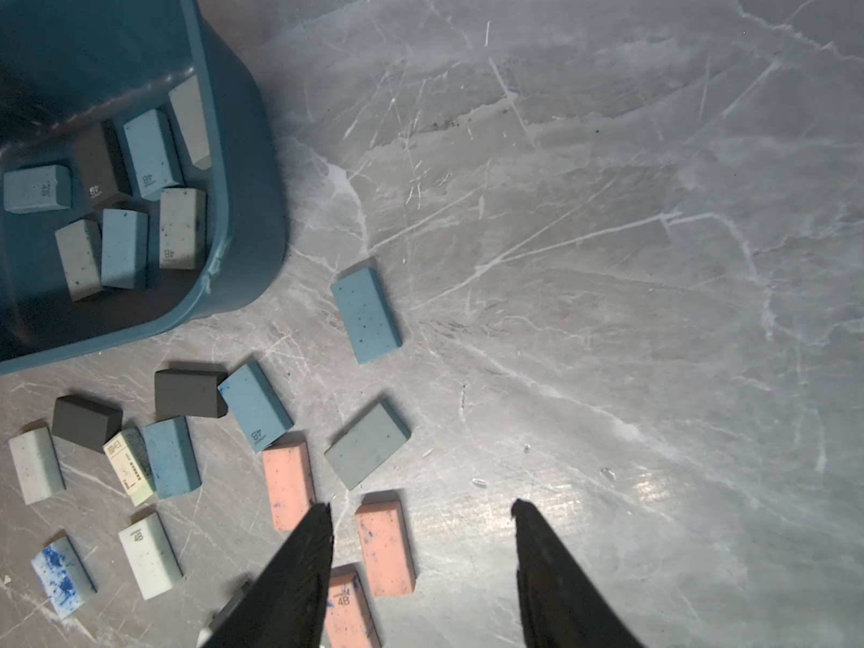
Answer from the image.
For reaching the grey-blue eraser at <371, 329>, does the pink eraser at <378, 518> go up or down in the picture?
Answer:
up
The gripper's maximum opening is 1 cm. Is the grey-blue eraser at <371, 329> narrow enough to go between the fingers? Return a boolean.
Answer:
false
Compared with 6 cm, is the pink eraser at <378, 518> narrower? Return a boolean.
Answer:
true
